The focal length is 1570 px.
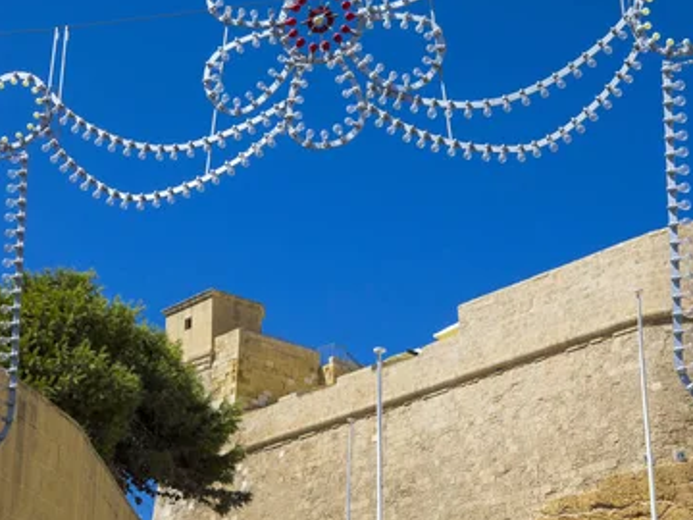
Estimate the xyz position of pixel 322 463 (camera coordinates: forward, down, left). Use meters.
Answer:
(24.71, 3.18, 0.38)

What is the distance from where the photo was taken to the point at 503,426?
2212 centimetres

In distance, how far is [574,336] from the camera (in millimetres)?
21634

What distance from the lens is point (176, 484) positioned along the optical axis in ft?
63.2

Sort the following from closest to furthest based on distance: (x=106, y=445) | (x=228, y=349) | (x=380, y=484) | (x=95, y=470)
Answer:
(x=95, y=470) < (x=106, y=445) < (x=380, y=484) < (x=228, y=349)

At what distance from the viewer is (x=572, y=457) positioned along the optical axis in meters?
20.8

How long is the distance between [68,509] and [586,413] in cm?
1107

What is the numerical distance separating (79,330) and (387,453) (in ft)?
22.4

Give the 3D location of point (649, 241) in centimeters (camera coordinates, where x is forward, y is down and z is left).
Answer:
(2093, -24, -399)

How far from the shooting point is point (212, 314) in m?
29.0

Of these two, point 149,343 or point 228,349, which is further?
point 228,349

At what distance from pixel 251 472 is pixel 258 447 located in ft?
1.41

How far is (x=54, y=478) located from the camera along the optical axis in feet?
36.4

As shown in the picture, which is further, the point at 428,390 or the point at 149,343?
the point at 428,390

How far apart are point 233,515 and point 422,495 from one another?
13.9 ft

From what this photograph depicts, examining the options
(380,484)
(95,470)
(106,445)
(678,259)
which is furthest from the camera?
(380,484)

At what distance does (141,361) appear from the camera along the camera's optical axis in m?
19.0

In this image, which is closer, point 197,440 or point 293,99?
point 293,99

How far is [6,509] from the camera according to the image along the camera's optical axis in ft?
33.5

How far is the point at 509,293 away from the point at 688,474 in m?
4.32

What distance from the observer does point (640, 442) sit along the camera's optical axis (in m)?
20.2

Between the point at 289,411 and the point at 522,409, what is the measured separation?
203 inches

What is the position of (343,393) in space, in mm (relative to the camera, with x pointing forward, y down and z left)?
(24975, 2119, 47)
